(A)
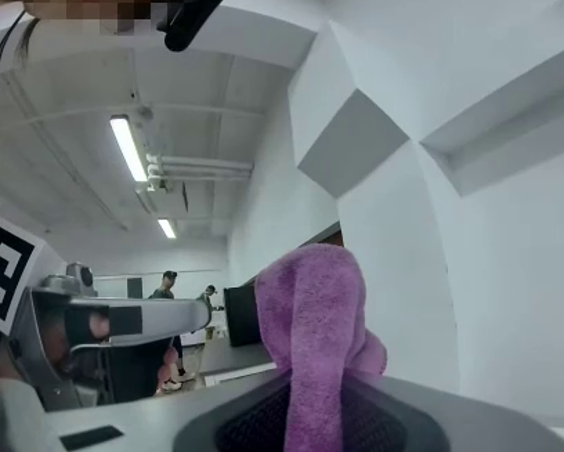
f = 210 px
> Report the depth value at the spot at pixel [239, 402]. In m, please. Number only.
0.06
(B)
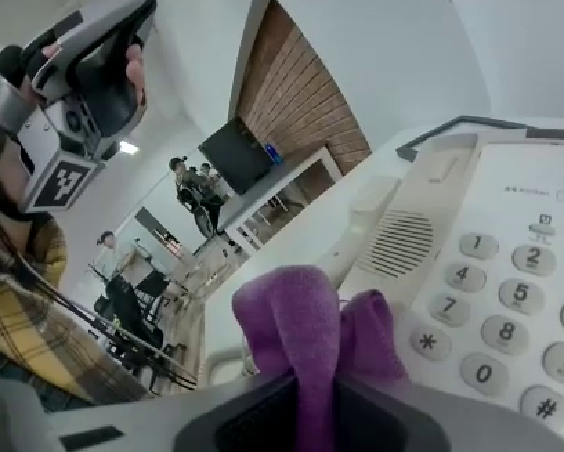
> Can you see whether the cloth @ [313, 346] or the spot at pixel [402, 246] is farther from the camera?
spot at pixel [402, 246]
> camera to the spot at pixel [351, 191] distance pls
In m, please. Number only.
0.35
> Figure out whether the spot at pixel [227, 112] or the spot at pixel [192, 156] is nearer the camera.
spot at pixel [227, 112]
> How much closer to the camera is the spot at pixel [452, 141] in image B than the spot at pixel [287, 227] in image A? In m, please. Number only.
1.44
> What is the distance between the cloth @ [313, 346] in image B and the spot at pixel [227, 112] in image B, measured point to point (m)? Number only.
2.38
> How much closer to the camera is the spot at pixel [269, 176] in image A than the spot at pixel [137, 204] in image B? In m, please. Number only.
3.00
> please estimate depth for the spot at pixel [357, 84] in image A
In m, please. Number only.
0.52
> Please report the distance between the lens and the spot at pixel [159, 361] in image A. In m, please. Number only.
0.14
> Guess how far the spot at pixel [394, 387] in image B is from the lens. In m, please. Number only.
0.06
